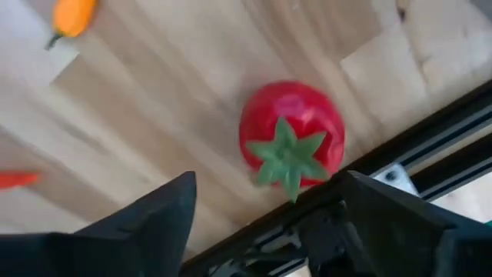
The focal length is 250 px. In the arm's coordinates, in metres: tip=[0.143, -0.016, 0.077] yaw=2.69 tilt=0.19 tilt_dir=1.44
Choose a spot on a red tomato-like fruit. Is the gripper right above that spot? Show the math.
Red tomato-like fruit: pixel (291, 138)
Spot straight below the gripper: (266, 142)
Error right in the image: about 0.013 m
Error up in the image: about 0.003 m
Image right, in the arm's axes = (cos(yaw), sin(yaw)) = (cos(2.69), sin(2.69)) = (-0.900, 0.436)
Image up, in the arm's axes = (-sin(yaw), cos(yaw)) = (-0.436, -0.900)
Move = error right * image right + error up * image up = 0.013 * (-0.900, 0.436) + 0.003 * (-0.436, -0.900) = (-0.013, 0.003) m
Target = tip + move = (0.143, -0.016) + (-0.013, 0.003) = (0.130, -0.013) m
Distance to move = sqrt((-0.013)^2 + 0.003^2) = 0.013 m
Lined up (within 0.02 m)? 0.013 < 0.02, so yes
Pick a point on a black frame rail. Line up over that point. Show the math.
Black frame rail: pixel (415, 146)
Spot straight below the gripper: (266, 142)
Error right in the image: about 0.127 m
Error up in the image: about -0.034 m
Image right, in the arm's axes = (cos(yaw), sin(yaw)) = (cos(2.69), sin(2.69)) = (-0.900, 0.436)
Image up, in the arm's axes = (-sin(yaw), cos(yaw)) = (-0.436, -0.900)
Move = error right * image right + error up * image up = 0.127 * (-0.900, 0.436) + (-0.034) * (-0.436, -0.900) = (-0.099, 0.086) m
Target = tip + move = (0.143, -0.016) + (-0.099, 0.086) = (0.044, 0.070) m
Distance to move = sqrt((-0.099)^2 + 0.086^2) = 0.131 m
Lined up before moving (within 0.02 m)? 0.131 >= 0.02, so no
